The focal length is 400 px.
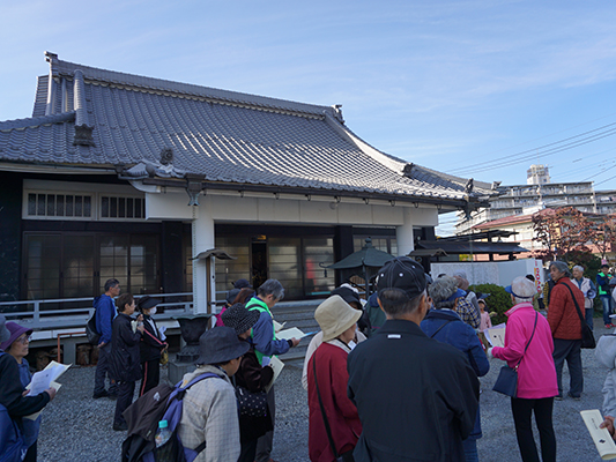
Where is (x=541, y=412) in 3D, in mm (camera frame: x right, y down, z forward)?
(2054, 1600, 3432)

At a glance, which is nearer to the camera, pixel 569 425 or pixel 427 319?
pixel 427 319

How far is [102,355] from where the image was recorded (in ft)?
21.6

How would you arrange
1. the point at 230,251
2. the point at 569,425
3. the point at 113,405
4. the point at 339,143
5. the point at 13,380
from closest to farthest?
the point at 13,380 → the point at 569,425 → the point at 113,405 → the point at 230,251 → the point at 339,143

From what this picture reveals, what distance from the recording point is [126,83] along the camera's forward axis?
1384 centimetres

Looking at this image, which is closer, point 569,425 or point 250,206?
point 569,425

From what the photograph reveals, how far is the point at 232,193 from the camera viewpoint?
896 cm

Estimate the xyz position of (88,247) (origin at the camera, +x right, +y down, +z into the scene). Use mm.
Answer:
(-5551, 423, 10199)

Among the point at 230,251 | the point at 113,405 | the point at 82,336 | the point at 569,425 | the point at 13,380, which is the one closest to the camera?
the point at 13,380

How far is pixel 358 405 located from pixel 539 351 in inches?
91.6

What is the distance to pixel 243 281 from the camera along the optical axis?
6.01m

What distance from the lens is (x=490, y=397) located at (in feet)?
19.4

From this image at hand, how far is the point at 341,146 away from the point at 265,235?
16.8ft

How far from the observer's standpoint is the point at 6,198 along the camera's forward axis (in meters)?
9.36

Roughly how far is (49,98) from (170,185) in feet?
24.5

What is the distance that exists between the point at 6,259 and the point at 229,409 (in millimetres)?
9641

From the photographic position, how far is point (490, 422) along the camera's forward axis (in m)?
5.01

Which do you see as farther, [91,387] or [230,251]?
[230,251]

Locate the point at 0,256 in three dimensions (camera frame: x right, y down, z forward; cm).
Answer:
(-703, 59, 929)

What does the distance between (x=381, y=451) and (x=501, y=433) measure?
145 inches

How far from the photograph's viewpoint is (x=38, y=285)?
9.73 m

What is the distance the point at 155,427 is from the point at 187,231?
380 inches

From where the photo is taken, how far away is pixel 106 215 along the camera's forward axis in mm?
10392
